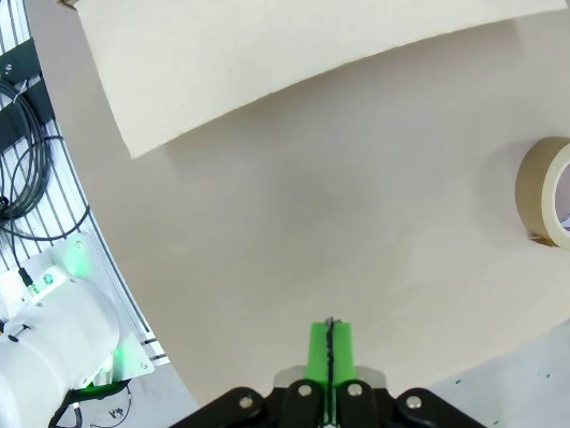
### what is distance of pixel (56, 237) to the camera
507 millimeters from the camera.

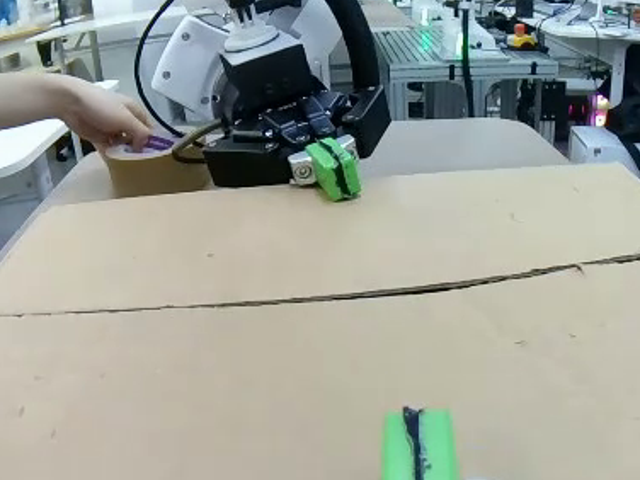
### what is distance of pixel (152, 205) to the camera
343 millimeters from the camera.

